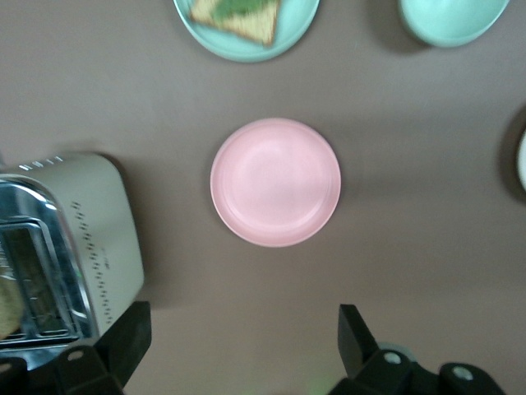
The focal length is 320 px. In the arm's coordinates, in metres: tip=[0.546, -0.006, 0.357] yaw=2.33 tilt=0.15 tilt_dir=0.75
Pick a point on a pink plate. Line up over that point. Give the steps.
Pink plate: at (275, 182)
Where the gripper would land: (259, 187)
Error right in the image ≈ 0.026 m
Error up in the image ≈ 0.007 m
Image right, in the arm's axes = (cos(yaw), sin(yaw)) = (cos(2.33), sin(2.33)) = (-0.688, 0.725)
Image up, in the arm's axes = (-sin(yaw), cos(yaw)) = (-0.725, -0.688)
Move = error right × image right + error up × image up = 0.026 × (-0.688, 0.725) + 0.007 × (-0.725, -0.688) = (-0.023, 0.014) m
Target = tip + move = (0.546, -0.006) + (-0.023, 0.014) = (0.523, 0.008) m
Distance to move = √((-0.023)² + 0.014²) = 0.027 m
Lined up before the move (within 0.02 m)? 0.027 ≥ 0.02, so no
